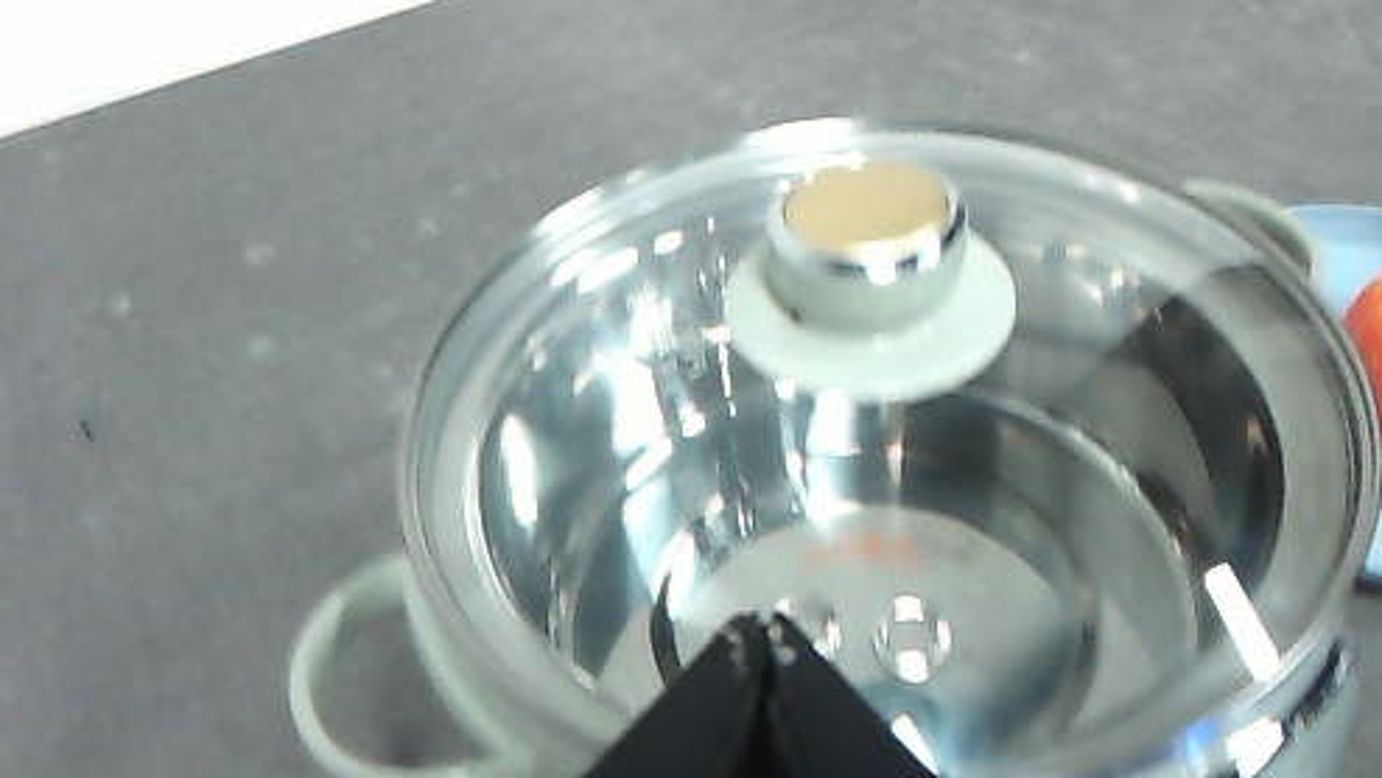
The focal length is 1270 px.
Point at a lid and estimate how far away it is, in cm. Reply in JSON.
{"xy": [1064, 549], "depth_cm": 39.9}
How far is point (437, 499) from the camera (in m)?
0.314
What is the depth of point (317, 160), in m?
0.663
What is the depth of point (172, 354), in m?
0.565
